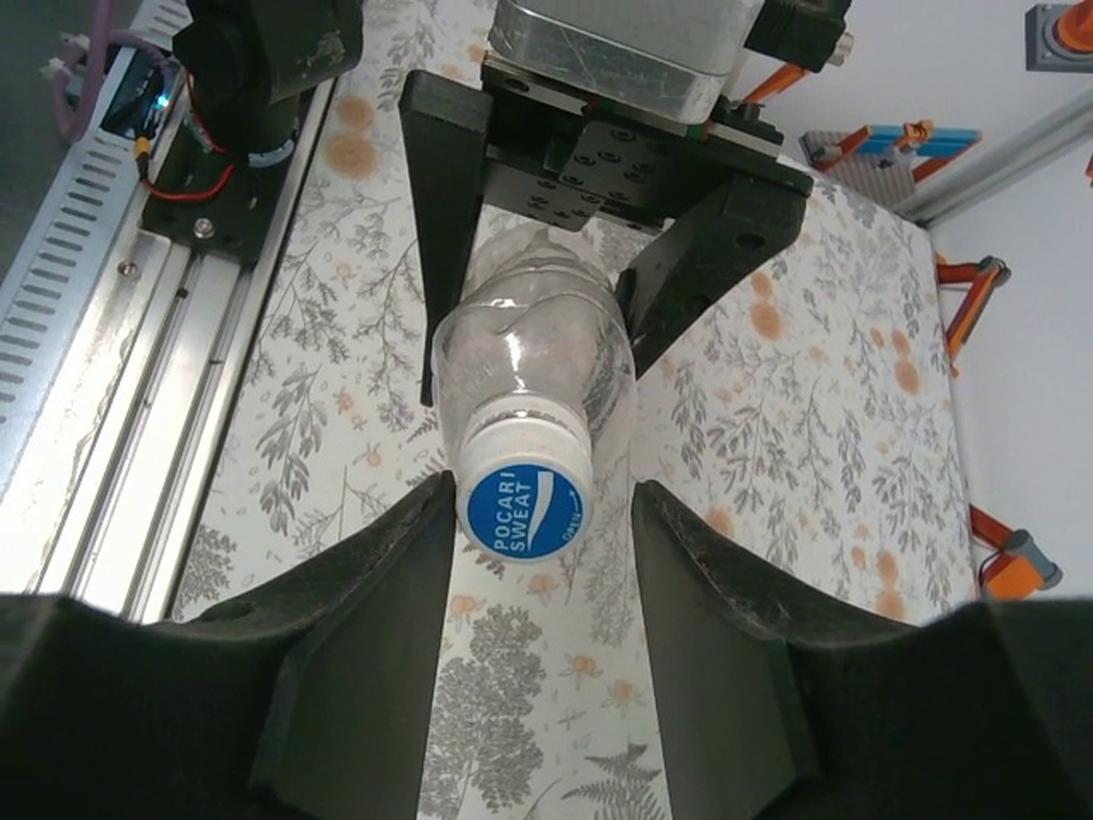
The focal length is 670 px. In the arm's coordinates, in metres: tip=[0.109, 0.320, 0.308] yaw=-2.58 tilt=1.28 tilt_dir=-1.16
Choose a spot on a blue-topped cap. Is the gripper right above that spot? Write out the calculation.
Blue-topped cap: at (523, 508)
Going straight down, the gripper lands at: (541, 493)
Error right in the image ≈ -0.006 m
Error up in the image ≈ -0.004 m
Image right, in the arm's axes = (cos(yaw), sin(yaw)) = (cos(-2.58), sin(-2.58)) = (-0.846, -0.533)
Image up, in the arm's axes = (-sin(yaw), cos(yaw)) = (0.533, -0.846)
Move = error right × image right + error up × image up = -0.006 × (-0.846, -0.533) + (-0.004) × (0.533, -0.846) = (0.003, 0.007) m
Goal = tip + move = (0.109, 0.320) + (0.003, 0.007) = (0.112, 0.327) m
Distance to move = √(0.003² + 0.007²) = 0.008 m
Lined up (within 0.02 m)? 0.008 < 0.02, so yes
